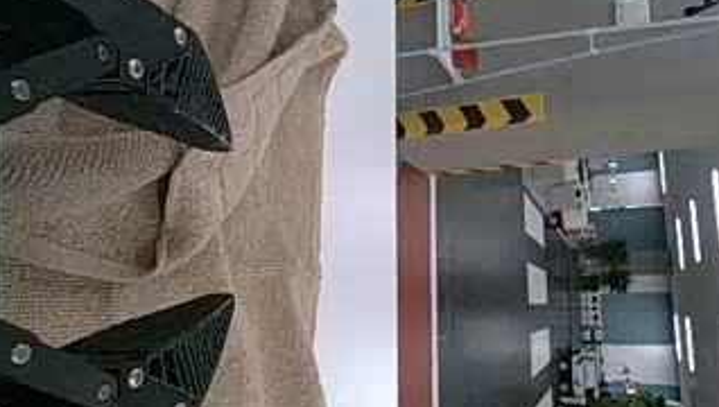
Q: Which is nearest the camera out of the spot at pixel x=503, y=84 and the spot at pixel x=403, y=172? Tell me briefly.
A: The closer one is the spot at pixel x=503, y=84.
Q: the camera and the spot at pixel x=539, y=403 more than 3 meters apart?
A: yes
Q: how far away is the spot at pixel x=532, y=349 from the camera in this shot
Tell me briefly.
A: The spot at pixel x=532, y=349 sits about 6.10 meters away.
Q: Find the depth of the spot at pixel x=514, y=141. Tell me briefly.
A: Looks like 2.33 meters.
